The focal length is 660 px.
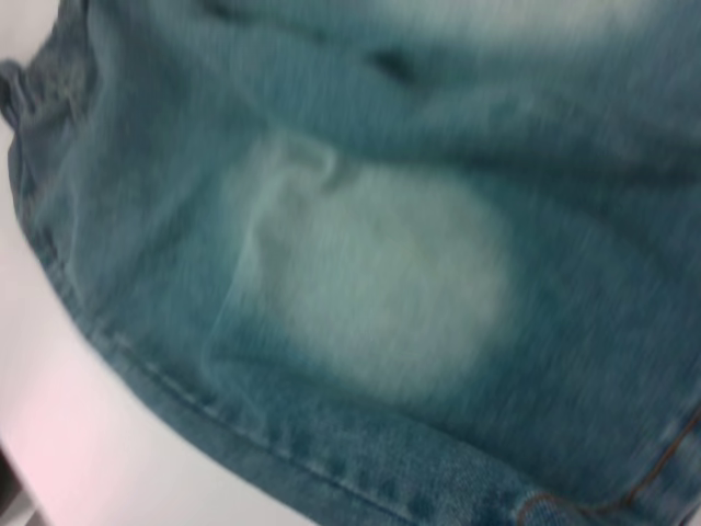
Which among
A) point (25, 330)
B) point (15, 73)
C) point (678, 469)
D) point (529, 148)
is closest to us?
point (678, 469)

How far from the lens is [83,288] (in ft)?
1.263

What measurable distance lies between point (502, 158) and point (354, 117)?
0.072m

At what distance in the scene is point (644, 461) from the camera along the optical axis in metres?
0.210

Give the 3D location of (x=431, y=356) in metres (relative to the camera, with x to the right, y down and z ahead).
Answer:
(0.029, 0.036, 0.258)

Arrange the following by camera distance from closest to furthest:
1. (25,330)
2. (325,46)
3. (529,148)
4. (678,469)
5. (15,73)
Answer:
(678,469), (529,148), (325,46), (25,330), (15,73)

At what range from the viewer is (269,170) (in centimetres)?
34.1

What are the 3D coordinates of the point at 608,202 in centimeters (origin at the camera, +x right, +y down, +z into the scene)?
(9.2, -2.3, 24.5)

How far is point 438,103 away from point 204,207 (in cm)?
14.2

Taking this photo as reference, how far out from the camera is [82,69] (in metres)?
0.479

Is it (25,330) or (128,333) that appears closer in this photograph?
(128,333)

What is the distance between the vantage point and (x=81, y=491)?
337 mm

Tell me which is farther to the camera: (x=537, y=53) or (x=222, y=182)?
(x=222, y=182)

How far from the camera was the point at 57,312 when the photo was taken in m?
0.401

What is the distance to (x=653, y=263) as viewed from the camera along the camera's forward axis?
229mm

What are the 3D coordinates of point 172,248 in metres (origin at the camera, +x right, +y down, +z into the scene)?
(-0.100, -0.009, 0.360)

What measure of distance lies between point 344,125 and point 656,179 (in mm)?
135

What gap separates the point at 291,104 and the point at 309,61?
0.022 metres

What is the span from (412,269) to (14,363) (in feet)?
0.890

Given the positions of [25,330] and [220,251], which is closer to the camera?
[220,251]

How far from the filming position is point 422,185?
28.8 centimetres

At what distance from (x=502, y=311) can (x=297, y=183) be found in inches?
5.06

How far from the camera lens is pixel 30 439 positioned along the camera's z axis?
373mm
